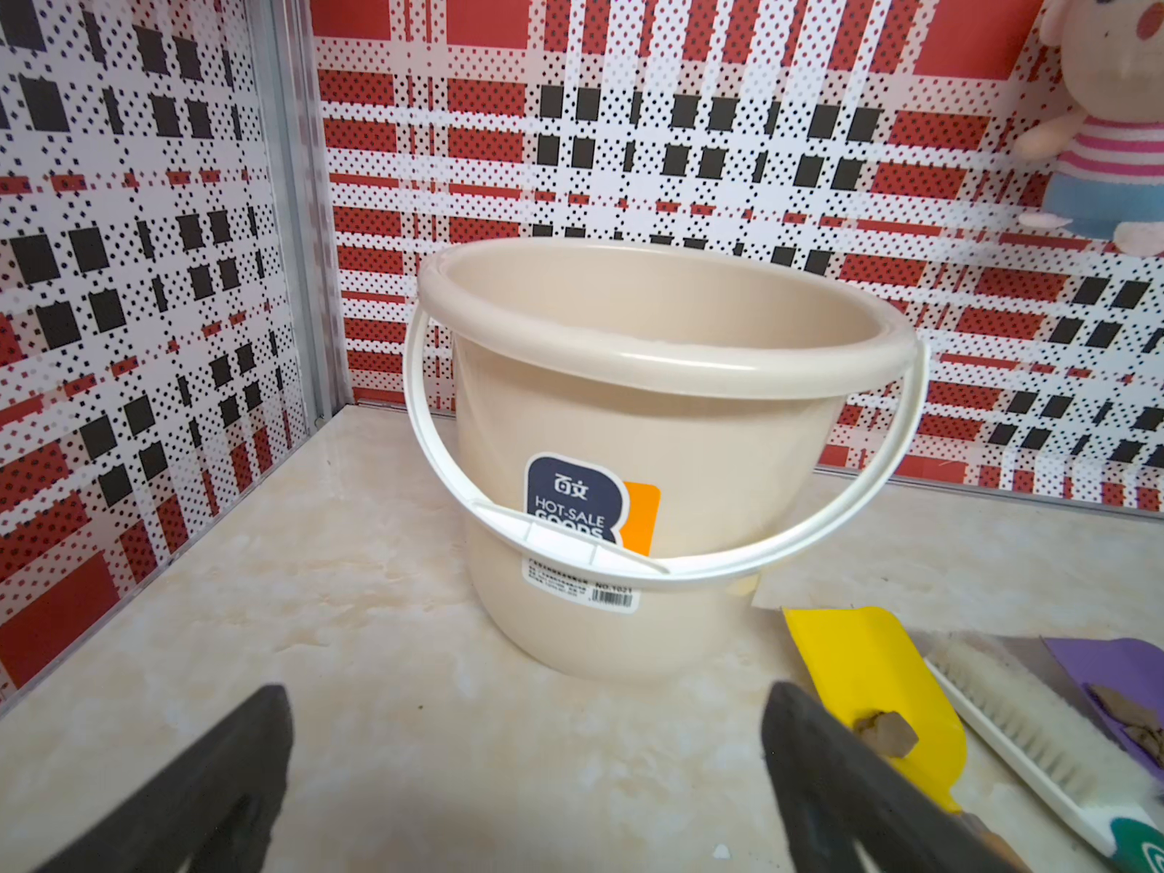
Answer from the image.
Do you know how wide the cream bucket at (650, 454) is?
It's about 182 millimetres across.
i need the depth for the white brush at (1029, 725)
238 millimetres, roughly.
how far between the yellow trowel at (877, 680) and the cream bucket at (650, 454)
It's about 209 millimetres.
